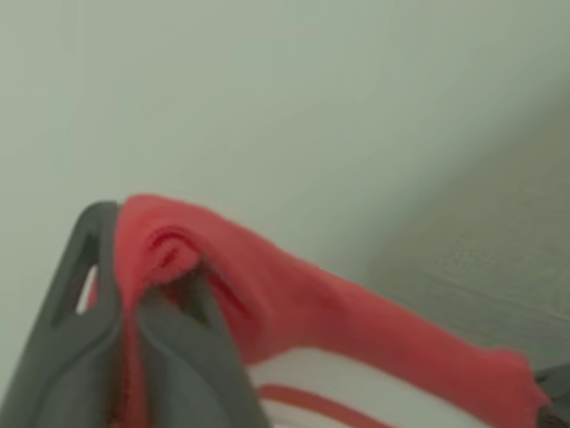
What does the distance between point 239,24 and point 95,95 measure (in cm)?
15.4

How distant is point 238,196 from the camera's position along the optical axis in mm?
658

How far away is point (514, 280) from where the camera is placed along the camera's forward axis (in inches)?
22.83

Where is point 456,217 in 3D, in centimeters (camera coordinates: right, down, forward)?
(15.3, 0.1, 67.6)

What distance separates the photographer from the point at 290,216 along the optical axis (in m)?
0.717

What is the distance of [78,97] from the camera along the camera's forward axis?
0.511m

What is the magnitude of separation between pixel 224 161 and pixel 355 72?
18.2cm

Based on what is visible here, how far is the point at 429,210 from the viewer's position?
870 millimetres

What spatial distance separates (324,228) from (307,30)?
214mm

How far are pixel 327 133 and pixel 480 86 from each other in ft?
0.844

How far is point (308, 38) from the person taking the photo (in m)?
0.664

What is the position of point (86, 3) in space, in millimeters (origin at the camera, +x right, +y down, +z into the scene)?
(-146, -157, 490)

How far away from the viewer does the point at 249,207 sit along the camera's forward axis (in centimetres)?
67.3

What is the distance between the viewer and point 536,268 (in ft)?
1.903

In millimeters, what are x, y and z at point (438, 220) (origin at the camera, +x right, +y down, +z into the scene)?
(139, 4, 687)

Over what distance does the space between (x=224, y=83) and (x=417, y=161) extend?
1.011 feet

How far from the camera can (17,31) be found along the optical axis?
0.458 meters
